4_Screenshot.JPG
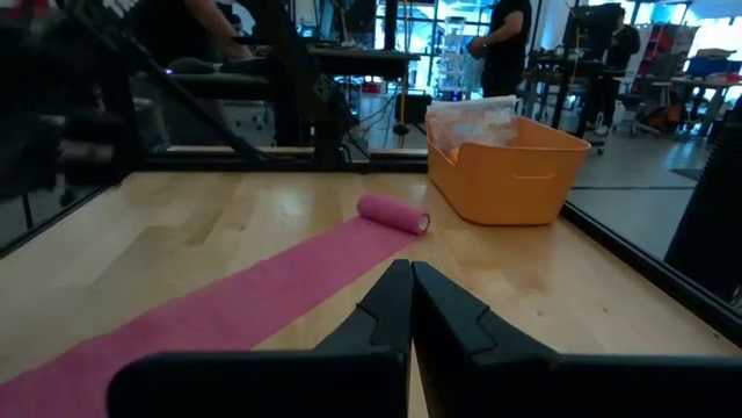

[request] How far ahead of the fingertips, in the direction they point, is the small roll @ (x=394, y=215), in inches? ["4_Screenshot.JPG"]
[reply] approximately 14.8 inches
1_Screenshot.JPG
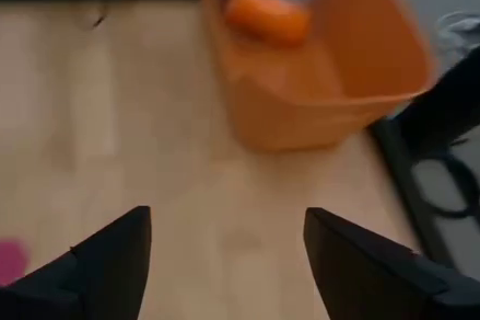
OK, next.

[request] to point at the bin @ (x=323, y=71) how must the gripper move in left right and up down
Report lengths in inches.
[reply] right: 6.0 inches, then up: 0.1 inches
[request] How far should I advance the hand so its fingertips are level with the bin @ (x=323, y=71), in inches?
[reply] approximately 14.5 inches
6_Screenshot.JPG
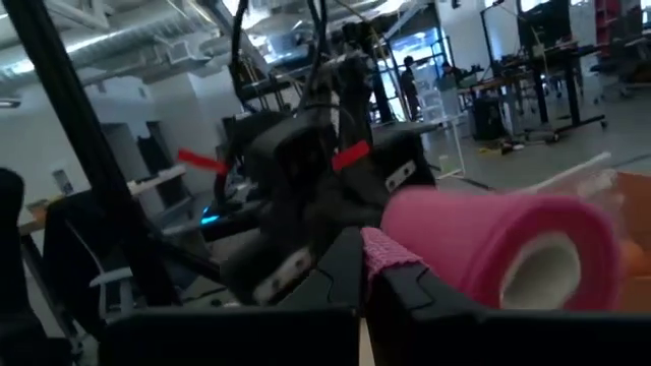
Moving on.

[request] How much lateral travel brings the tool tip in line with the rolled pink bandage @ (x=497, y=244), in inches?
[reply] right: 1.6 inches
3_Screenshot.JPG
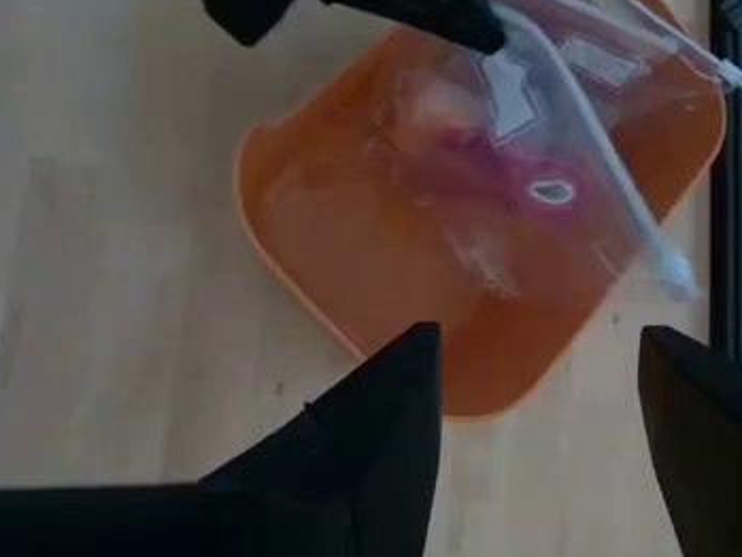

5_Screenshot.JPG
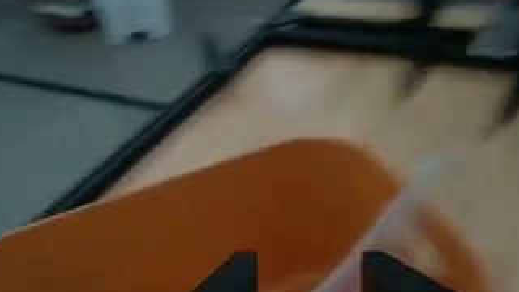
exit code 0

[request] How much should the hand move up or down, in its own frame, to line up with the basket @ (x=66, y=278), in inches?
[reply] down: 4.5 inches
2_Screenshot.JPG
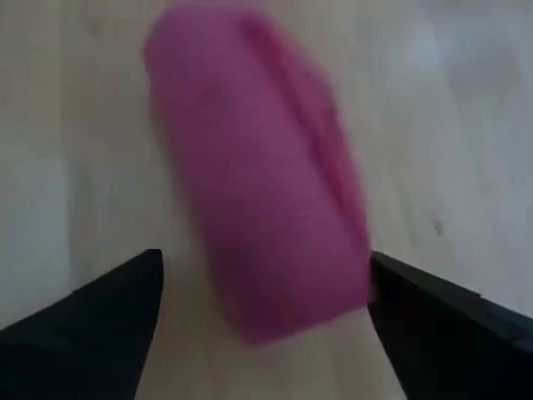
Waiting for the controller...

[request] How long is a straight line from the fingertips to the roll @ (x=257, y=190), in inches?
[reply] approximately 0.9 inches
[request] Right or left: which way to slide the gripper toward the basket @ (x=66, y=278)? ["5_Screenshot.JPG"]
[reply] left
